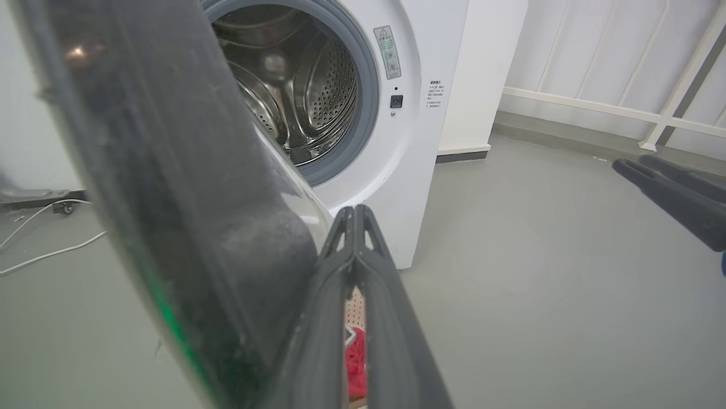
Hey, which is nearer the camera, point (585, 312) or point (164, 364)? Use a full sentence. Answer: When point (585, 312) and point (164, 364) are compared by distance to the camera, the closer is point (164, 364).
For this image, determine the depth of point (535, 309). Use inches. Use a full sentence. Answer: The z-distance from the camera to point (535, 309) is 28.0 in.
What's the 3D distance point (585, 312) to point (653, 332)? Use inches. Use a full sentence. Answer: The distance of point (585, 312) from point (653, 332) is about 6.3 in.
